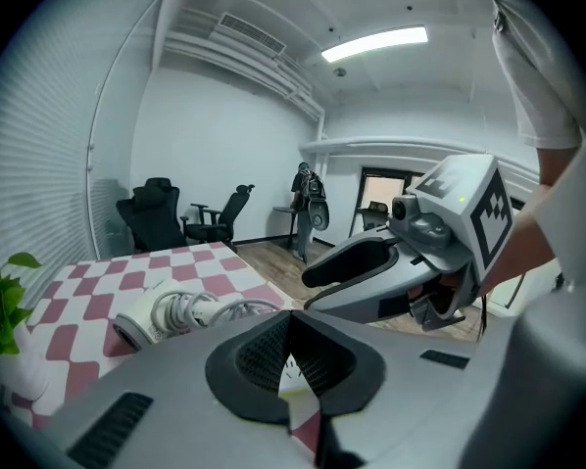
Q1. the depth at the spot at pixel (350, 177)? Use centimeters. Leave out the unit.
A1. 279.7

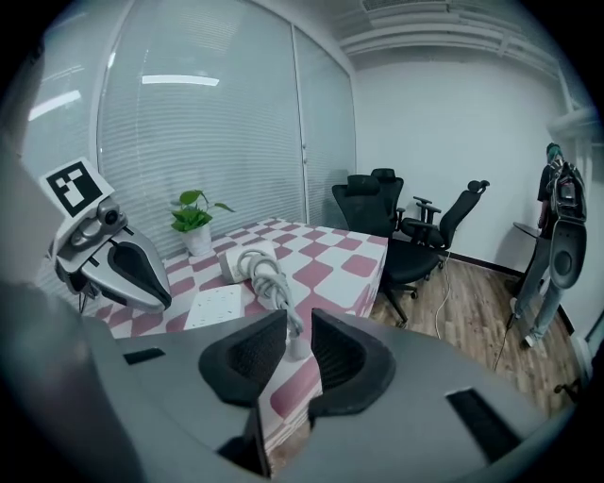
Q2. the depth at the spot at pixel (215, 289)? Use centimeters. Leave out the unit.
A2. 23.1

